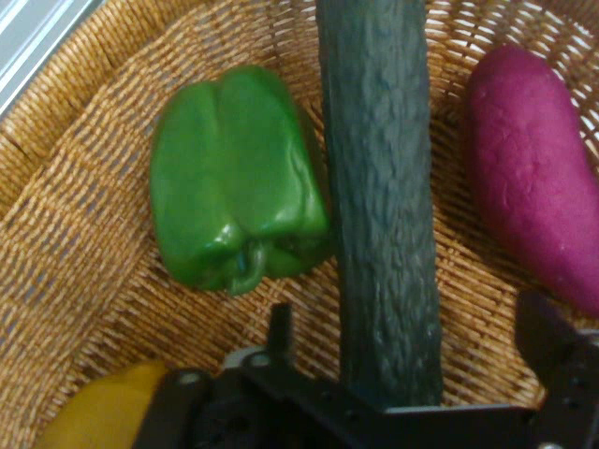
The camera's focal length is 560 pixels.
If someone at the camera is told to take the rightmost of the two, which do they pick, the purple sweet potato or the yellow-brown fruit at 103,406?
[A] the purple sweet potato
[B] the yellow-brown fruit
[A] the purple sweet potato
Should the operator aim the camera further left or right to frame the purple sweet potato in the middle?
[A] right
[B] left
[A] right
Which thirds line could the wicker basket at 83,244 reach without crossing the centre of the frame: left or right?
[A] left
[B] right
[A] left
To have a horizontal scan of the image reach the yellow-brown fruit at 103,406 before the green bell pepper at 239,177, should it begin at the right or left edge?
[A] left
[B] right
[A] left
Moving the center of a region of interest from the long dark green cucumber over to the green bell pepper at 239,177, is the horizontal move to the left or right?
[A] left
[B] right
[A] left
